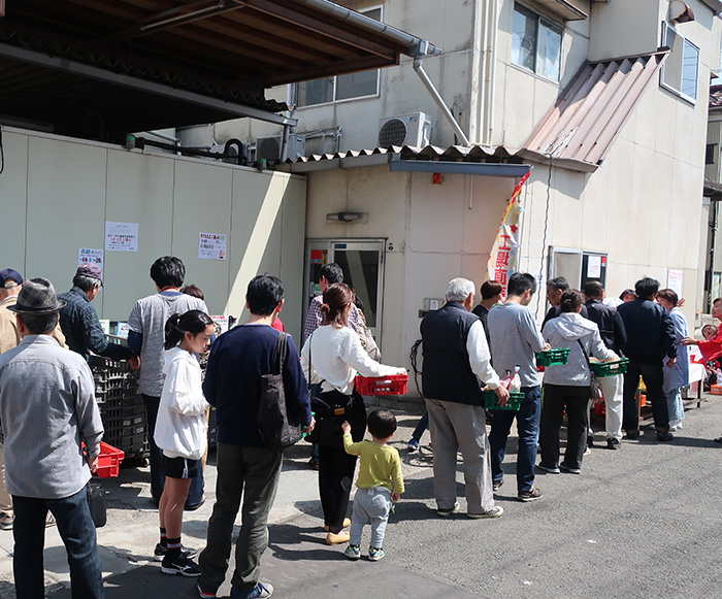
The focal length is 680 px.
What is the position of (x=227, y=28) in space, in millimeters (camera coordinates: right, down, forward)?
(-1535, -3117, 7828)

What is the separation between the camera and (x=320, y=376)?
16.6 ft

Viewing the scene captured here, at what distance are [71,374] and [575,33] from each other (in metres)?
11.2

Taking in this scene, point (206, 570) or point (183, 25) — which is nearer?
point (206, 570)

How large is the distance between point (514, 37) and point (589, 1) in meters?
2.76

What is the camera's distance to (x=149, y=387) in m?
5.35

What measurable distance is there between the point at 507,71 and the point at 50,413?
899 cm

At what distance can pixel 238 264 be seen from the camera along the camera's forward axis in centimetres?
955

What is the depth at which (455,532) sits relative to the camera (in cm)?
527

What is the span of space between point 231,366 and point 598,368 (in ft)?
14.8

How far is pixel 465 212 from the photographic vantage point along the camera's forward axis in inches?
364

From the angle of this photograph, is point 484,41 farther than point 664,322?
Yes

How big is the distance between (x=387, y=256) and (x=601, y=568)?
18.4 ft

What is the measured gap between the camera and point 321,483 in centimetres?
504

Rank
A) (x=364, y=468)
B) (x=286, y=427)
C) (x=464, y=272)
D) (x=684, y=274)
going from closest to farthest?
(x=286, y=427), (x=364, y=468), (x=464, y=272), (x=684, y=274)

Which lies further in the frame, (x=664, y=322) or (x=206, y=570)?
(x=664, y=322)

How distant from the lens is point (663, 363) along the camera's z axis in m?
8.79

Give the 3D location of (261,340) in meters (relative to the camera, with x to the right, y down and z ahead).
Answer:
(-0.58, 0.24, 3.97)

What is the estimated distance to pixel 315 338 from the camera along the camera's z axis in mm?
5070

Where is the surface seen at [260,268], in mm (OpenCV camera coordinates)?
(-1452, -447, 9836)

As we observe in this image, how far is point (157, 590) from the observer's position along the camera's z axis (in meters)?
4.15

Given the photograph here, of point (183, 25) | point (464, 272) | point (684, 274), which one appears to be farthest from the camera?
point (684, 274)

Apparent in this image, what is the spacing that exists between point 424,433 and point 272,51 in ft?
17.1
